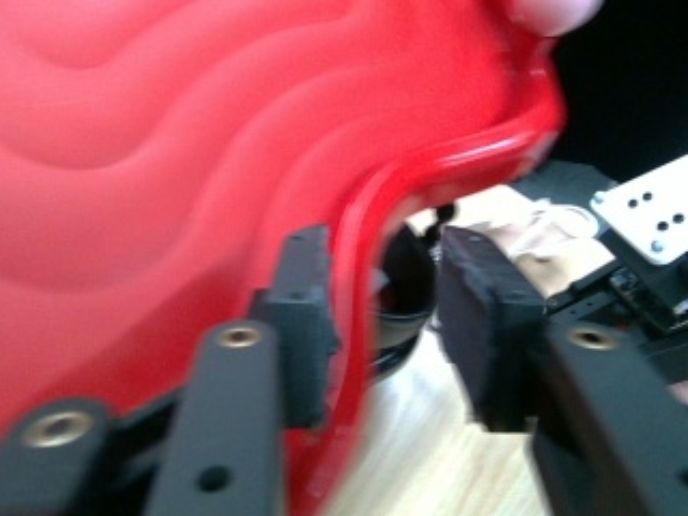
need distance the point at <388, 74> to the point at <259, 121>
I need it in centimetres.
5.8 centimetres.

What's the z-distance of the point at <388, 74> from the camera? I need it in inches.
7.0 inches.

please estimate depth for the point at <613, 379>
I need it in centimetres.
6.3 centimetres.

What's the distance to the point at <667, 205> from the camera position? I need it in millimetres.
214 millimetres.

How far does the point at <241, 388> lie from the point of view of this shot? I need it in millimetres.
61 millimetres.

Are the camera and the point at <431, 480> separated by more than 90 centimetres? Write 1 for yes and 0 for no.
0

